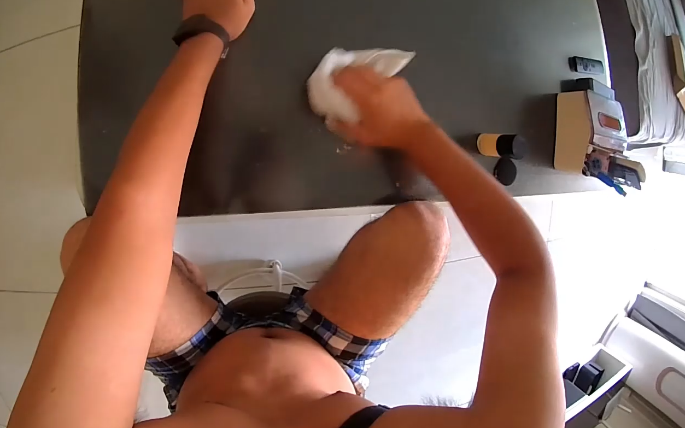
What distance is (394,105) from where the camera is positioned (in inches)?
16.55

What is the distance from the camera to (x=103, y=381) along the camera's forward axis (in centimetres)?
16.2

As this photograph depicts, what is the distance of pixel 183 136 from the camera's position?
30.0cm

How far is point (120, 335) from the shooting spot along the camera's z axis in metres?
0.190

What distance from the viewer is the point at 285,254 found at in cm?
87.1

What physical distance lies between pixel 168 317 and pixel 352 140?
37.1 centimetres

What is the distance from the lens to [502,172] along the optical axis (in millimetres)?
574

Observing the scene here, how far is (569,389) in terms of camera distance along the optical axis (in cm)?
120.1

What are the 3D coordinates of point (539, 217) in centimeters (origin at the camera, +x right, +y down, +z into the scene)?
(79.0, 1.9, 117.3)

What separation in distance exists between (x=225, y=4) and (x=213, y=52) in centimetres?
8.5

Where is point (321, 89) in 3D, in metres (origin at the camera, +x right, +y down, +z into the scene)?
(-0.024, -0.165, 0.427)

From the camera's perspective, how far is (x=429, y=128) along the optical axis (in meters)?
0.425

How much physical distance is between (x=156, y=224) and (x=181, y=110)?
0.396ft

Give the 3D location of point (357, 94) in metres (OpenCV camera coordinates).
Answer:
(0.023, -0.156, 0.423)

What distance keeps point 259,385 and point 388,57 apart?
1.668 feet

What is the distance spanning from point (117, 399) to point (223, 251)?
73.8 centimetres

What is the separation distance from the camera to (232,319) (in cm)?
59.0
